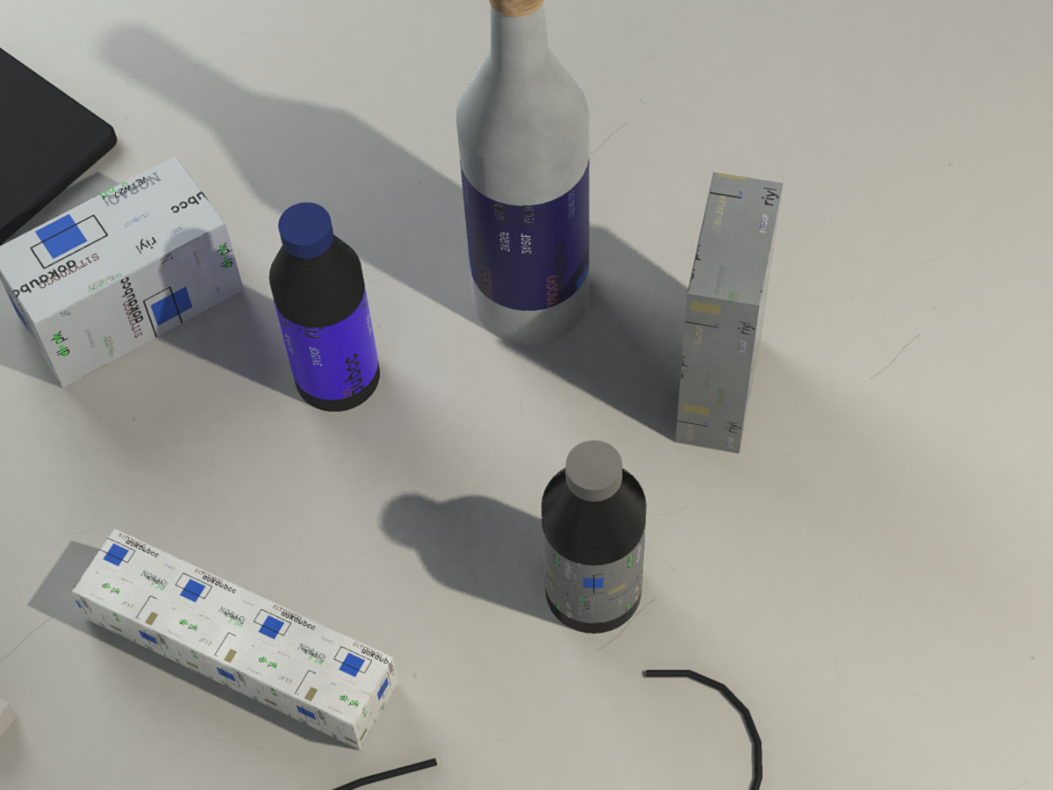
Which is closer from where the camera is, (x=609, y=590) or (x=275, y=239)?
(x=609, y=590)

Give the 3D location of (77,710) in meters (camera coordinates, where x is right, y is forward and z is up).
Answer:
(-0.261, 1.112, -0.183)

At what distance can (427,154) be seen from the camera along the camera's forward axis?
4.310 feet

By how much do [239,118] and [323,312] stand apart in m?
0.276

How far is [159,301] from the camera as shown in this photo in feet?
3.989

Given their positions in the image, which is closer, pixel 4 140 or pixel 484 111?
pixel 484 111

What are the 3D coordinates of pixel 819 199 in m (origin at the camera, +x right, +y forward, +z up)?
(0.196, 1.285, 0.131)

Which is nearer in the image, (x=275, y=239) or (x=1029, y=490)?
(x=1029, y=490)

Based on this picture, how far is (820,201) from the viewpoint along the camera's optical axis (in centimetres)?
128.4

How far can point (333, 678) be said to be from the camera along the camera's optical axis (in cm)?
107.6

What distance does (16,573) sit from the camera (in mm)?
1158

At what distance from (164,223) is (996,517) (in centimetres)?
54.3

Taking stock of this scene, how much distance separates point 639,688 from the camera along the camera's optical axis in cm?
110.9

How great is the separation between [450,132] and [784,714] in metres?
0.473

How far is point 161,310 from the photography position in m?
1.224

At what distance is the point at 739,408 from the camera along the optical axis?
114.0cm

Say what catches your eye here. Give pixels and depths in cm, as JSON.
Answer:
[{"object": "box", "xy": [727, 310], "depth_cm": 105.5}]

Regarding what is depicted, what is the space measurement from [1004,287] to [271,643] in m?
0.526
